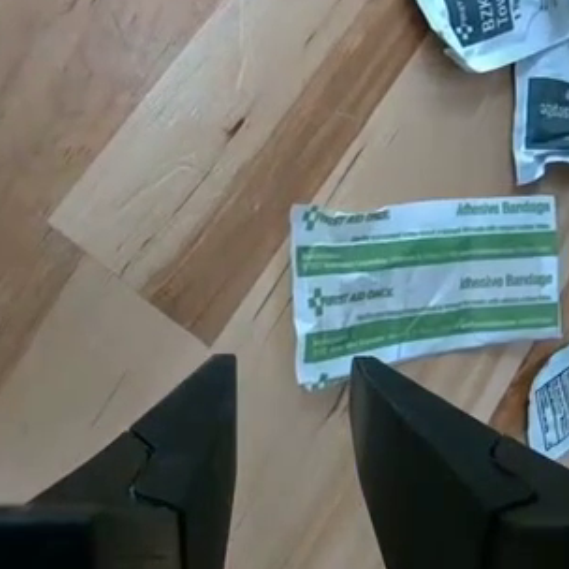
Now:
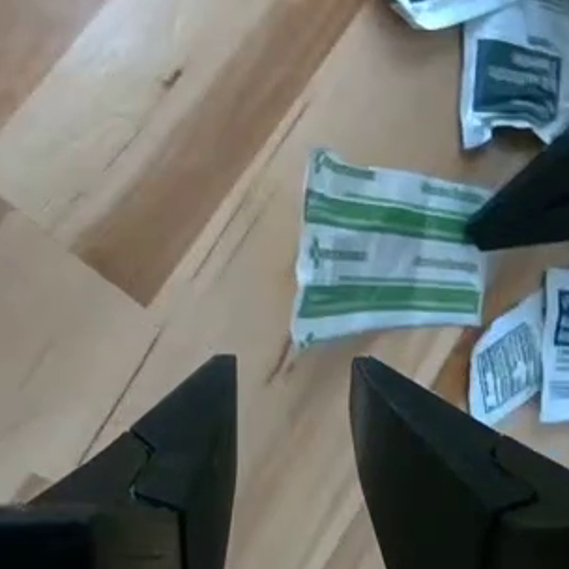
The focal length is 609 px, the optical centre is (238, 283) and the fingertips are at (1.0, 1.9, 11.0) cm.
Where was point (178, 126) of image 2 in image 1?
[240, 172]
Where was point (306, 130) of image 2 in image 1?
[360, 172]
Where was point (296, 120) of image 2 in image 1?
[352, 163]
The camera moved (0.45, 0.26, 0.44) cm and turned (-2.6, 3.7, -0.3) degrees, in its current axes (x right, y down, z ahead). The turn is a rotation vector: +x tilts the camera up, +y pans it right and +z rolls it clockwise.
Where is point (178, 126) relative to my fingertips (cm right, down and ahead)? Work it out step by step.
In image 1: (240, 172)
Lens distortion: small
With the camera's turn undone = (240, 172) rotated by (2.6, -3.7, 0.3) degrees = (201, 143)
Disparity in x = 201 − 178 = 23 px
Pixels from centre = 201 − 238 = -37 px
Depth = (focal length × move right − pixels from centre × move ahead) / disparity = (609 × 0.45 − (-37) × 0.44) / 23 = (274.05 − (-16.28)) / 23 = 290.33 / 23 = 12.6 cm
Right of the camera = (x − centre x) × depth / focal length = (178 − 238) × 12.6 / 609 = -1.2 cm
Down from the camera = (y − centre y) × depth / focal length = (126 − 283) × 12.6 / 609 = -3.2 cm
From the fingertips = (right, down, depth) − fingertips = (-1.2, -3.2, 12.6) − (1.0, 1.9, 11.0) = (-2.2, -5.1, 1.6) cm
Between the fingers? no
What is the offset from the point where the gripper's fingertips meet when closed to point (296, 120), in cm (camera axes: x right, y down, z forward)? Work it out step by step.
In image 1: (352, 163)
Lens distortion: small
With the camera's turn undone = (352, 163) rotated by (2.6, -3.7, 0.3) degrees = (313, 136)
Disparity in x = 313 − 296 = 17 px
Pixels from centre = 313 − 238 = 75 px
Depth = (focal length × move right − pixels from centre × move ahead) / disparity = (609 × 0.45 − 75 × 0.44) / 17 = (274.05 − 33) / 17 = 241.05 / 17 = 14.2 cm
Right of the camera = (x − centre x) × depth / focal length = (296 − 238) × 14.2 / 609 = 1.4 cm
Down from the camera = (y − centre y) × depth / focal length = (120 − 283) × 14.2 / 609 = -3.8 cm
From the fingertips = (right, down, depth) − fingertips = (1.4, -3.8, 14.2) − (1.0, 1.9, 11.0) = (0.4, -5.7, 3.2) cm
Between the fingers? no
